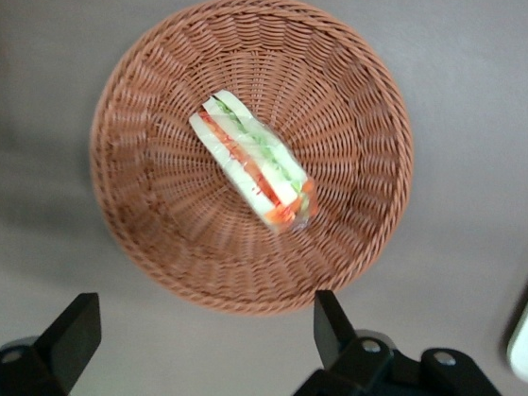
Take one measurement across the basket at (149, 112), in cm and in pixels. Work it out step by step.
Real size ≈ 29.0 cm
Edge pixels: (108, 225), (393, 83)
Apparent size = √((393 − 108)² + (225 − 83)²) = 318 px
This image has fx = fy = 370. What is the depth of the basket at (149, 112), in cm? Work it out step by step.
Distance = focal length × real size / apparent size = 370 × 29.0 / 318 = 33.7 cm
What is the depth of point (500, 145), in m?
0.378
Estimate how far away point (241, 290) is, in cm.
36.8
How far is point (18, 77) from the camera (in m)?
0.374
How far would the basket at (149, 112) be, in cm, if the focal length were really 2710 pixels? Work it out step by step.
Distance = focal length × real size / apparent size = 2710 × 29.0 / 318 = 247.1 cm
